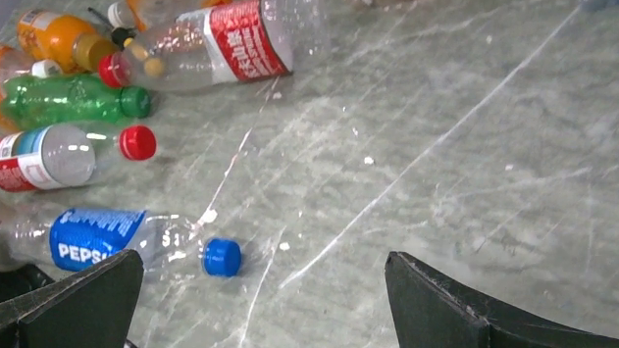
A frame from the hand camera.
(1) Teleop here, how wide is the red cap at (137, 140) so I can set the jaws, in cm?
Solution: 3.3 centimeters
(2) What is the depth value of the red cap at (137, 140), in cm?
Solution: 38.0 centimeters
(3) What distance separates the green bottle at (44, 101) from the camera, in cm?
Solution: 43.3 centimeters
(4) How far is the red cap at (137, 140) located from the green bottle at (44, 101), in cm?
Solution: 13.5 centimeters
